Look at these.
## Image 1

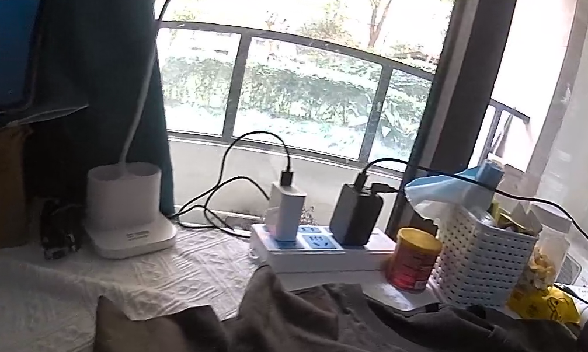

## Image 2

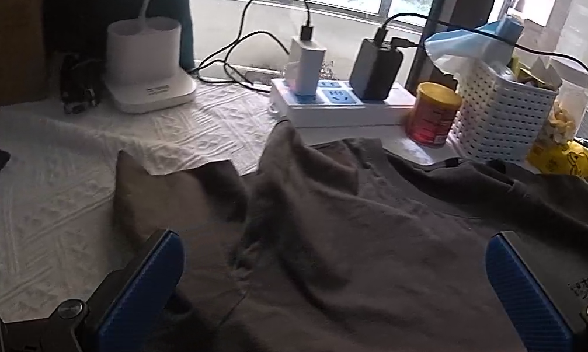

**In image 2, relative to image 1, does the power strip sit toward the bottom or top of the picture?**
top

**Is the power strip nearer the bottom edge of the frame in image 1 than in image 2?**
yes

